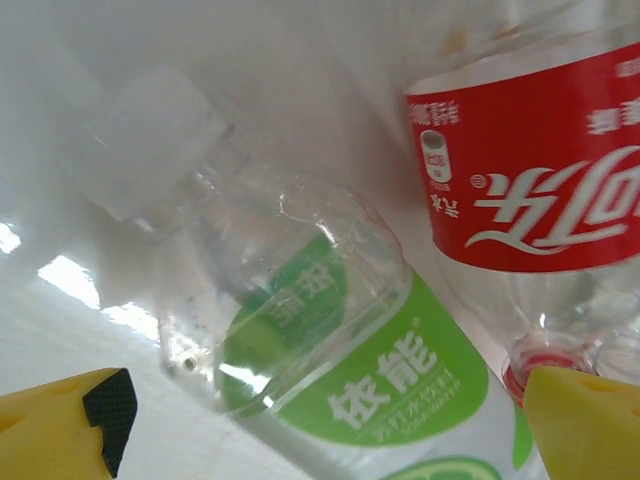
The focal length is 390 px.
Please say which way the red-label cola bottle at pixel (x=530, y=191) must be moved horizontally for it to be centred in this photo.
=> left
Find the red-label cola bottle at pixel (x=530, y=191) in the image. Is the green-label bottle at pixel (x=340, y=360) to the right or left of it?
=> left
To reach the red-label cola bottle at pixel (x=530, y=191), which vertical direction in the picture must the green-label bottle at pixel (x=340, y=360) travel?
=> up
